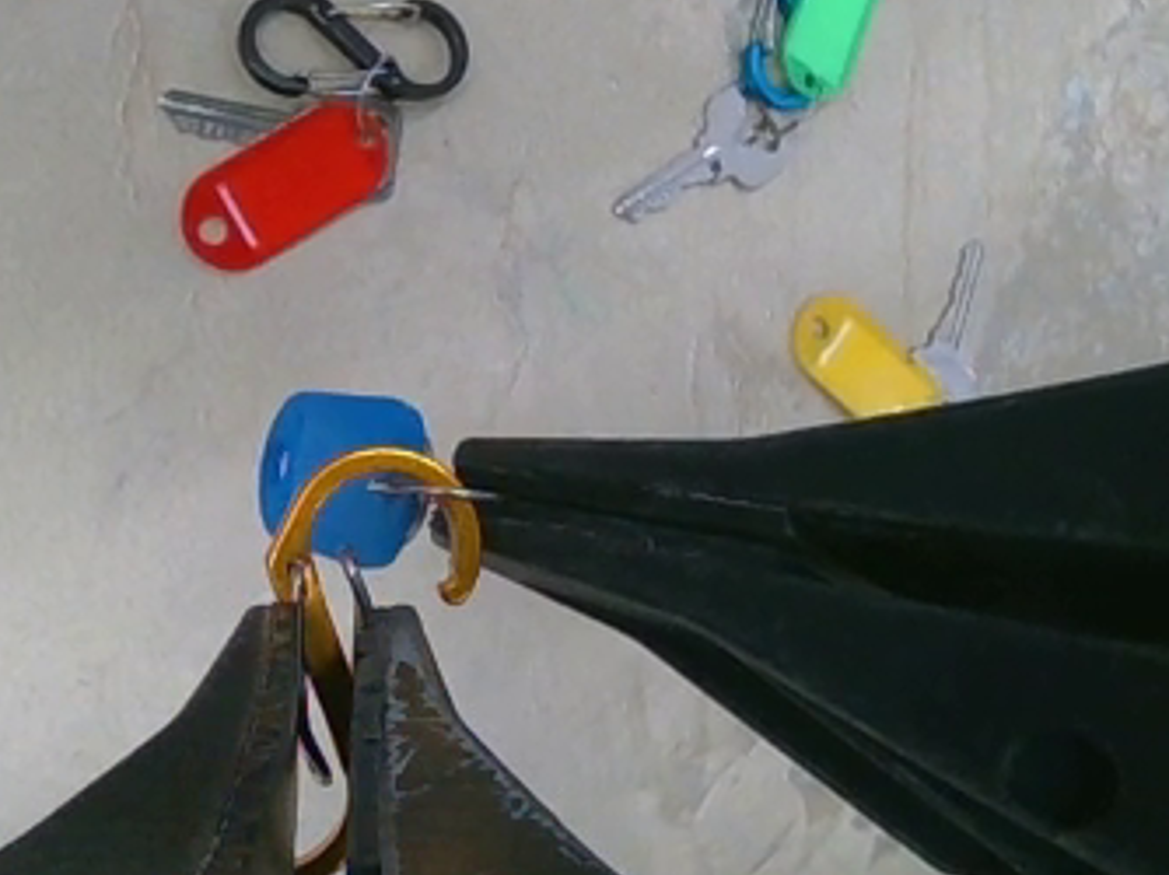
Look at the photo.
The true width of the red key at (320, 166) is 2cm.
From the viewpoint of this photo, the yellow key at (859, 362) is 35cm away.
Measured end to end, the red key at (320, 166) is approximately 5cm.
